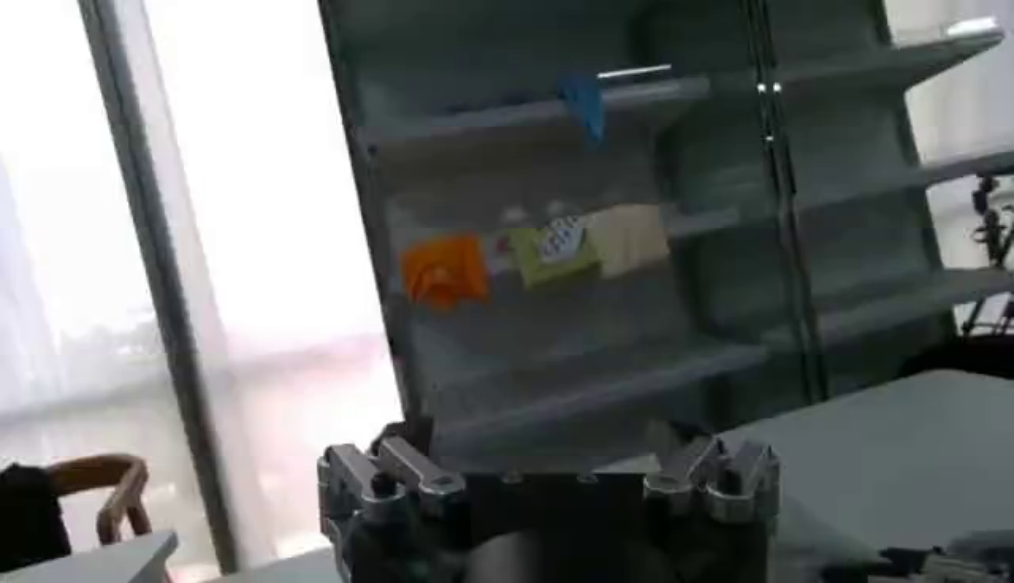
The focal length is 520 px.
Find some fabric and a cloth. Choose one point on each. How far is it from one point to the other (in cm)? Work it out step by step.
Fabric: at (544, 266), depth ≈ 121.1 cm
Cloth: at (446, 278), depth ≈ 116.0 cm
Gap in the image plane ≈ 22.2 cm
Depth gap = 121.1 - 116.0 = 5.1 cm
Total distance = √(gap in the image plane² + depth gap²) = √(22.2² + 5.1²) = 22.8 cm
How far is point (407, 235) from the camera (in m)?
1.55
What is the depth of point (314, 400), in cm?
169.5
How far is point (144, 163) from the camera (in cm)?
160.1
